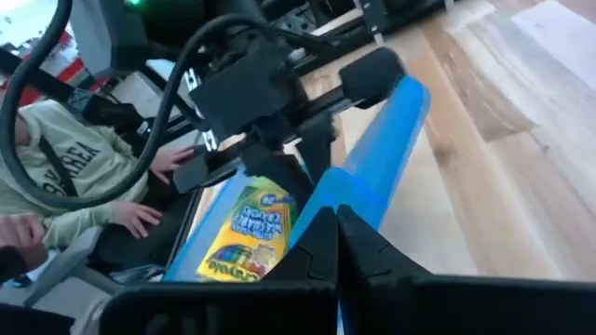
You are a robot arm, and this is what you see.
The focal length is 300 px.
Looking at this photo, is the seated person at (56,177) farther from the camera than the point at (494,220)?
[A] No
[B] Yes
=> [B] Yes
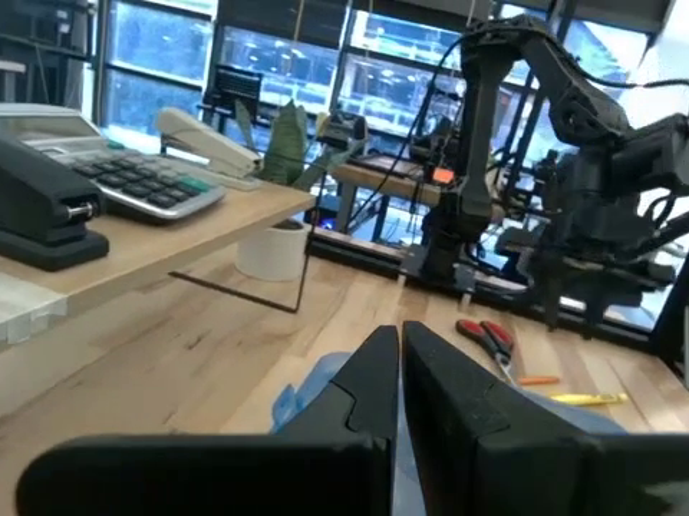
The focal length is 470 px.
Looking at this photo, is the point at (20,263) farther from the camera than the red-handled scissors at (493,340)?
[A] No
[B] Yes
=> [A] No
